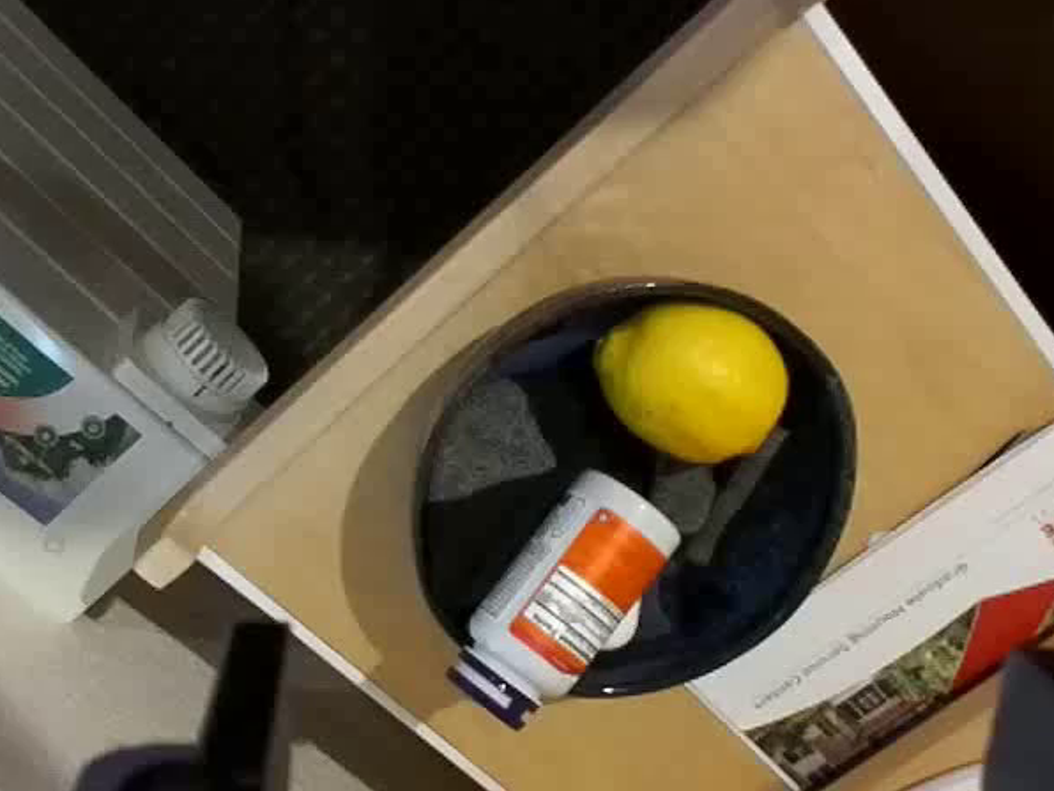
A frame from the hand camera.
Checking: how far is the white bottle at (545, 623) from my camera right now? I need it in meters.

about 0.528 m

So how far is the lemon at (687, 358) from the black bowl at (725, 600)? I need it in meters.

about 0.140 m

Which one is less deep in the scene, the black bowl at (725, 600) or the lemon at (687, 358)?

the lemon

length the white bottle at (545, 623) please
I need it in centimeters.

about 11.1 cm

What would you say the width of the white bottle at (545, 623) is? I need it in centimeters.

about 5.3 cm

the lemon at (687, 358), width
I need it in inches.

about 2.9 in

